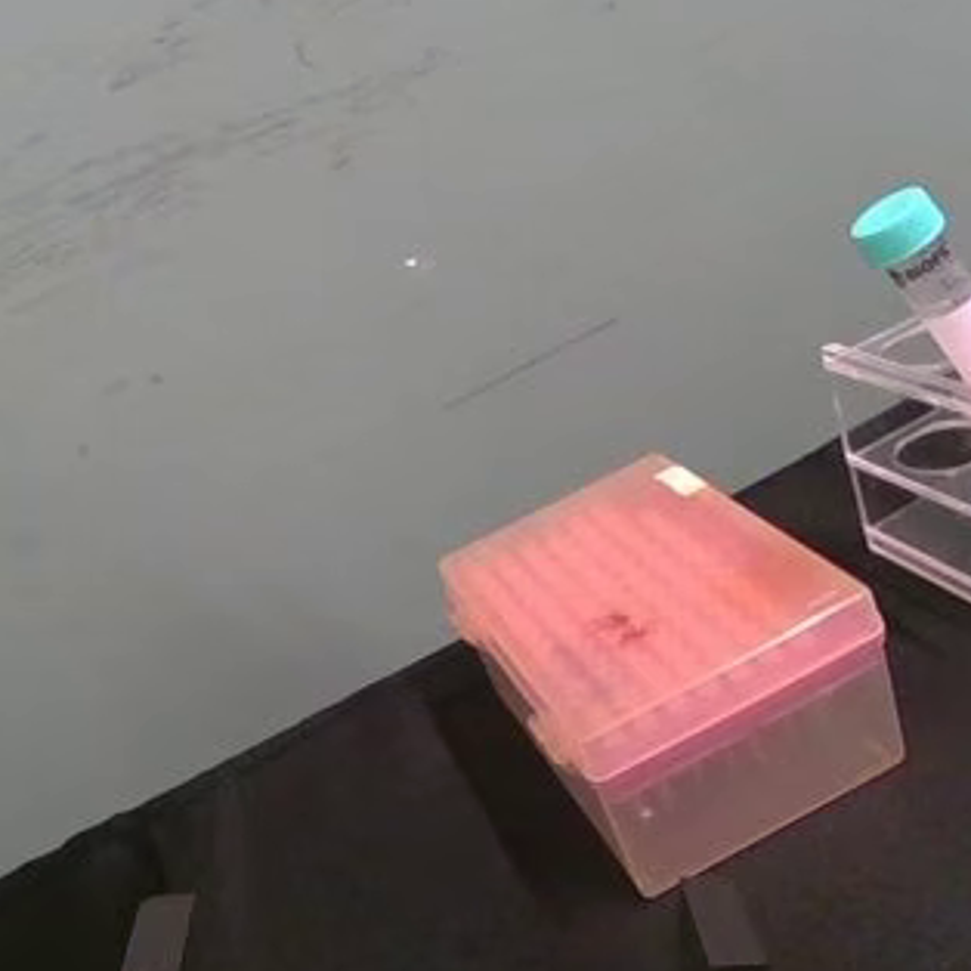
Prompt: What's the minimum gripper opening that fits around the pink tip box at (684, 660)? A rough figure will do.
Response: 9 centimeters.

